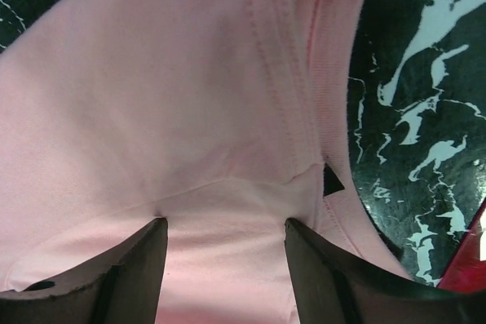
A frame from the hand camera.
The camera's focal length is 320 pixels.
Q: Compute the lateral displacement of the pink cloth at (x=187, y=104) from the center of the fingertips.
A: Left 0.5in
Q: From the fingertips, how far forward (along the gripper axis) is the pink cloth?
A: Approximately 0.6in
